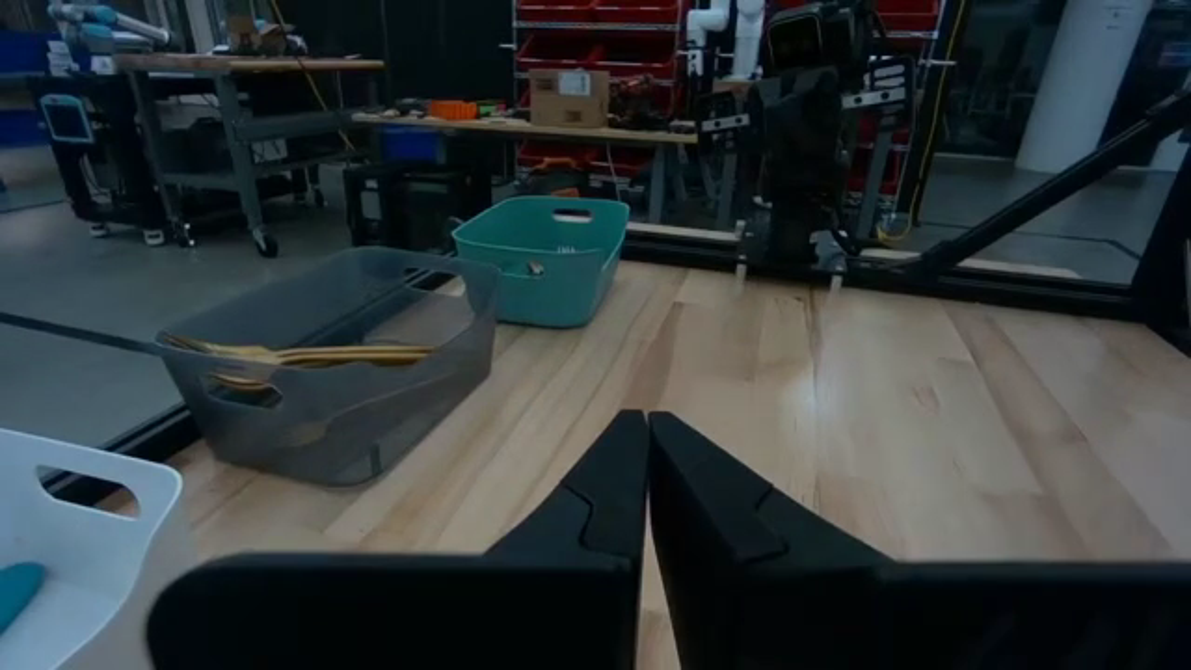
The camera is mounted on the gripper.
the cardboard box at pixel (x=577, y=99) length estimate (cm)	35.6
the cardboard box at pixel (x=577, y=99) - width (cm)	23.7
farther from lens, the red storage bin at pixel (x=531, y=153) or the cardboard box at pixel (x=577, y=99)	red storage bin
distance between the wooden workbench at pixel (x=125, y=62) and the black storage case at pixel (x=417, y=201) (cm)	176.2
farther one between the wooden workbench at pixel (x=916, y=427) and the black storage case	black storage case
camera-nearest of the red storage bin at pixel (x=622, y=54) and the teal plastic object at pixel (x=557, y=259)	teal plastic object
